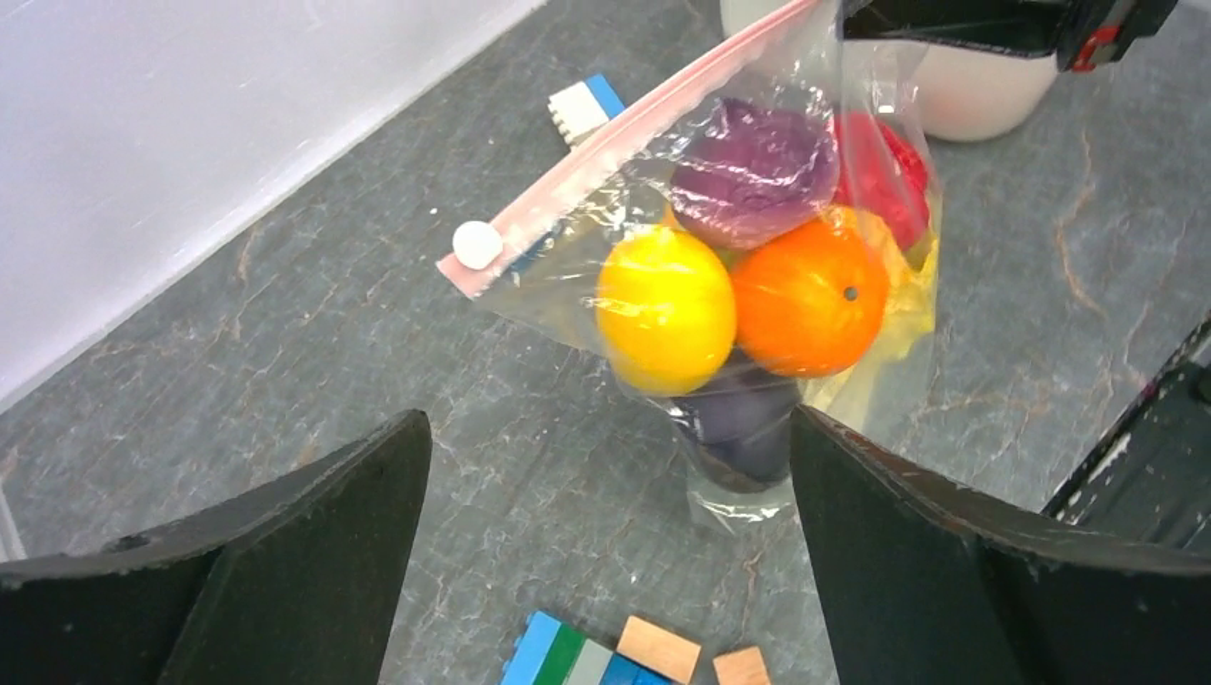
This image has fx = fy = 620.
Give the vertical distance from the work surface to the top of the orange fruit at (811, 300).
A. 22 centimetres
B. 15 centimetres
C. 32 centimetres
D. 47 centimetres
A.
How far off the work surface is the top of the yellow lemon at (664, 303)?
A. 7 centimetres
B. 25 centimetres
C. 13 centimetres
B.
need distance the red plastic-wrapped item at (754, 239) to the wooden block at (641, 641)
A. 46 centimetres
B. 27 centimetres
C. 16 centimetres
B.
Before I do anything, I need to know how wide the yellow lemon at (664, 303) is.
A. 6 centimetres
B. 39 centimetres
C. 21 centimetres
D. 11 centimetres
A.
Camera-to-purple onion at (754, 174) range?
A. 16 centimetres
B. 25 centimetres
B.
